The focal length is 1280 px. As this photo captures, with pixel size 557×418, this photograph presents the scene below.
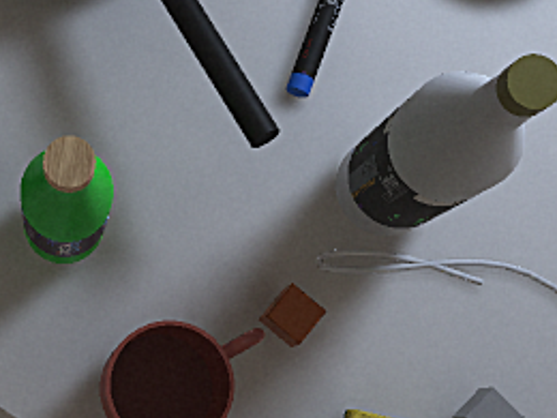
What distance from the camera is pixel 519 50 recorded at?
1031 mm

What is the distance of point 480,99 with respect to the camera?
739 millimetres

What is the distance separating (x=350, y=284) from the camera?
97.7 centimetres

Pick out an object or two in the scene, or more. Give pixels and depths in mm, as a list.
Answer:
- cube (487, 416): 947 mm
- bottle (65, 200): 758 mm

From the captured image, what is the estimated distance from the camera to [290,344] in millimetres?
951

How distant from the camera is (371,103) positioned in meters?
1.003

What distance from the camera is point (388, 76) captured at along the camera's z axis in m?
1.009
